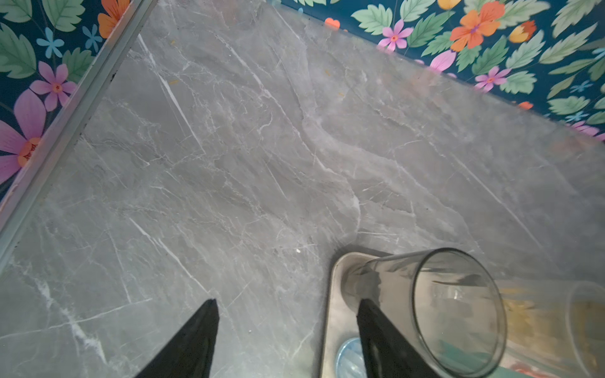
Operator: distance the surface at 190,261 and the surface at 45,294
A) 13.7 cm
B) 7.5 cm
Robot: A
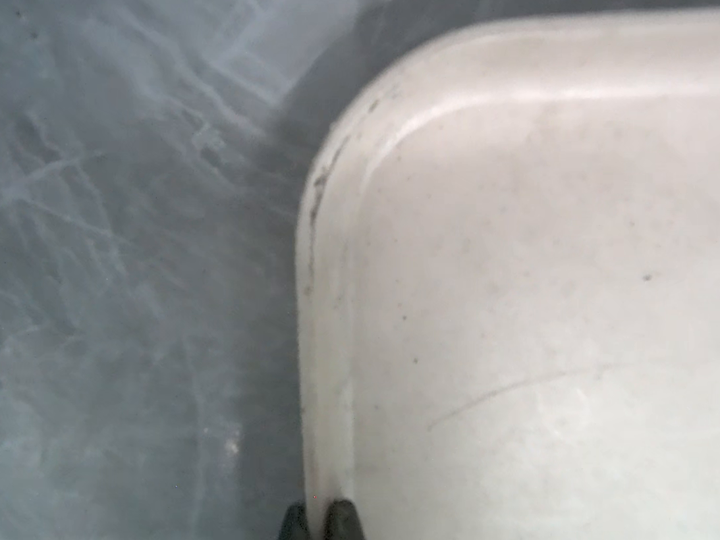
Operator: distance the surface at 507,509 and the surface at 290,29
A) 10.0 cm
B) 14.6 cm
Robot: A
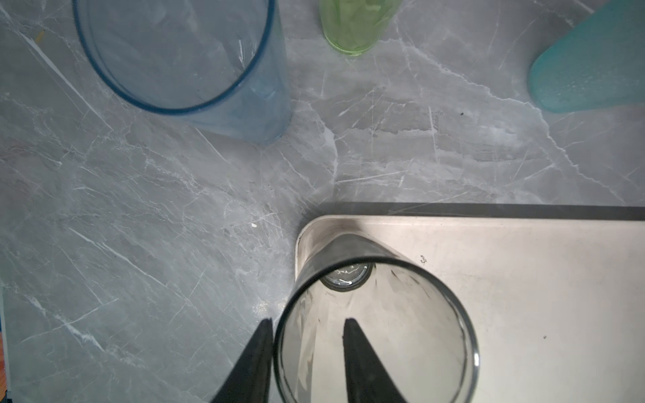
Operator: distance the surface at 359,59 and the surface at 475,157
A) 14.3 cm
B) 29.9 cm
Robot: A
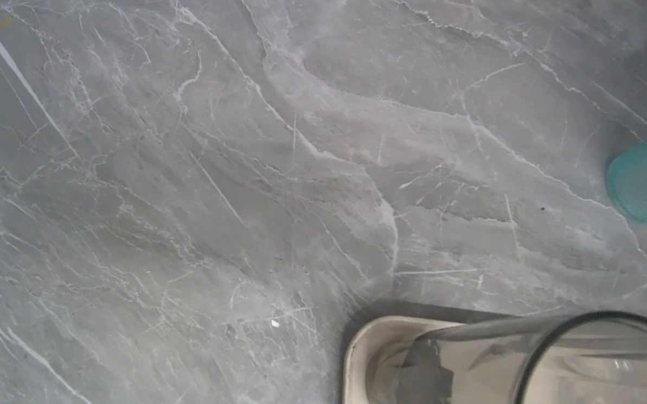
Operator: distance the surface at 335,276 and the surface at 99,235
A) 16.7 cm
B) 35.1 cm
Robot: A
